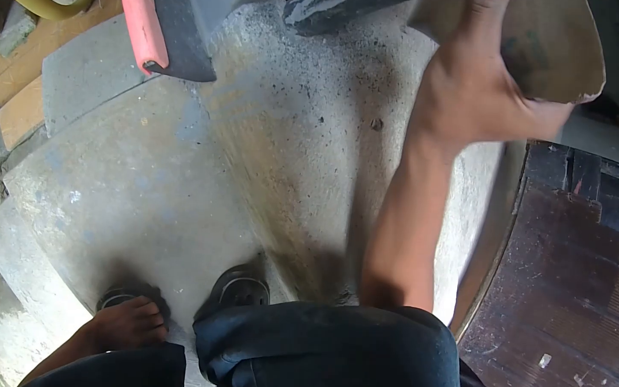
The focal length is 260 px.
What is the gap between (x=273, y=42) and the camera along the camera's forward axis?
0.635 feet

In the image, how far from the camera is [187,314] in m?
0.408

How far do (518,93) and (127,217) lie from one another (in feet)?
1.458

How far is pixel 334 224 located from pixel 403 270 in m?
0.089

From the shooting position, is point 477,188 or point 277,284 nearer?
point 277,284

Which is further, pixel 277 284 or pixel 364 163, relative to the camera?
pixel 277 284

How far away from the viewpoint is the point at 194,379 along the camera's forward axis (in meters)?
0.440

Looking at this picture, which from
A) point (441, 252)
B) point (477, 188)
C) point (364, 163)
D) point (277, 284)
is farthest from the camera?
point (477, 188)

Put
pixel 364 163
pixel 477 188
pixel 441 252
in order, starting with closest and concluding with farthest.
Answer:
pixel 364 163 → pixel 441 252 → pixel 477 188

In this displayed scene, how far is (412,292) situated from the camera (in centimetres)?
22.4

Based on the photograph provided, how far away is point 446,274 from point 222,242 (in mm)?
429

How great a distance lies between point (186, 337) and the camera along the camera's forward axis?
1.370 feet

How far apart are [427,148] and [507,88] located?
66 mm

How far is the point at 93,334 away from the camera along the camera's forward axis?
0.243 metres

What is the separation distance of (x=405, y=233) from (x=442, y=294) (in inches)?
15.35

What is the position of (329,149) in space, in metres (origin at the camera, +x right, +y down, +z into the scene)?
(0.019, -0.042, 0.248)

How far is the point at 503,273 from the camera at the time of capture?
488mm

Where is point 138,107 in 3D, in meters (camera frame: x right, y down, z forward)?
(-0.233, -0.123, 0.293)

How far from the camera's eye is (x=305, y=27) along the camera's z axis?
7.10 inches

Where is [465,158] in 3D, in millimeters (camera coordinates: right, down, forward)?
(346, -83, 510)

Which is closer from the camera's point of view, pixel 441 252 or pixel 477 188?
pixel 441 252

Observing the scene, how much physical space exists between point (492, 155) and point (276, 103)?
70.0cm

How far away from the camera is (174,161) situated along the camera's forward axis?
1.123ft
